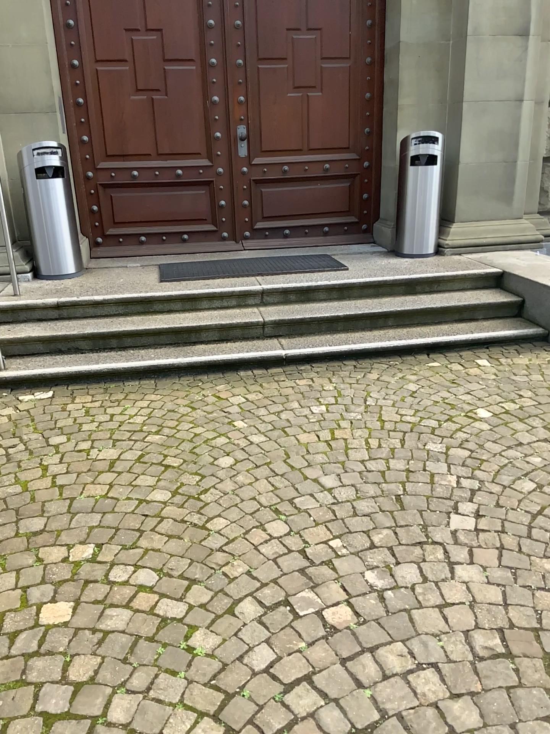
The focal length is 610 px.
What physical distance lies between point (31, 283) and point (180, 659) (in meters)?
3.50

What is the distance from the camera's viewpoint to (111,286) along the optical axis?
14.8 feet

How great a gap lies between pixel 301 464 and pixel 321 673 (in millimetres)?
1159

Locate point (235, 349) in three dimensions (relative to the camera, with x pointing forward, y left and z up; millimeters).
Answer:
(4066, 259, 61)

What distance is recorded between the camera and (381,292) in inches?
183

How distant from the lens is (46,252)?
481cm

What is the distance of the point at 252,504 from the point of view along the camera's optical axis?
2516 mm

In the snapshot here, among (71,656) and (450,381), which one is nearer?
(71,656)

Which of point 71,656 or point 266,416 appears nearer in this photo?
point 71,656

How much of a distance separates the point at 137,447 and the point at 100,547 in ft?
2.55

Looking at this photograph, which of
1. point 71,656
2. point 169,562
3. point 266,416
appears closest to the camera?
point 71,656

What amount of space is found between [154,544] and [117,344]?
2068 millimetres

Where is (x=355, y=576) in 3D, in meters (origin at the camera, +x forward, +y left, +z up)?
(2.10, -0.28, -0.75)

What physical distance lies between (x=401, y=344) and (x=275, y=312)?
0.92 meters

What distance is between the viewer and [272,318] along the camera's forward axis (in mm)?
4340

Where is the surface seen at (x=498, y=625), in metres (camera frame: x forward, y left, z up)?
(1.86, -0.68, -0.81)

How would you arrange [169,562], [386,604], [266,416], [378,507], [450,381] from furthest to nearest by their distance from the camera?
1. [450,381]
2. [266,416]
3. [378,507]
4. [169,562]
5. [386,604]

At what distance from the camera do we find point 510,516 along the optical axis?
2.37 m

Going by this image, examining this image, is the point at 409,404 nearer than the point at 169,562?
No

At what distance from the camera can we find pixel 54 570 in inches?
84.9

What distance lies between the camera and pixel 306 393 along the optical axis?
11.8 feet

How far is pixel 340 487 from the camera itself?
2.62 meters

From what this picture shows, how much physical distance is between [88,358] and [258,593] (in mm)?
2368
